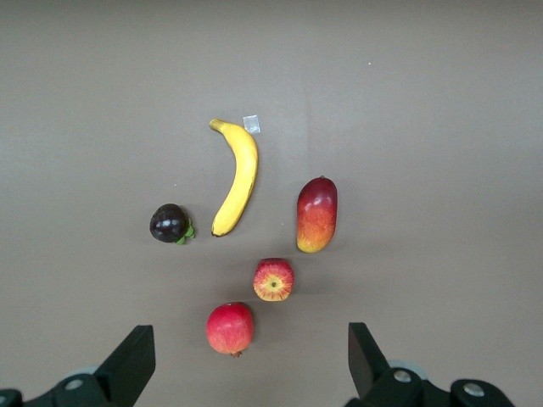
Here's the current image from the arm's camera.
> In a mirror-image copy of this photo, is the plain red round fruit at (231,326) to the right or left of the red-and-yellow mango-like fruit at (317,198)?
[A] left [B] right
[B] right
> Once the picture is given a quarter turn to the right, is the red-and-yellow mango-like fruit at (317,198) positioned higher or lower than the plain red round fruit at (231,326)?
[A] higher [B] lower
[B] lower
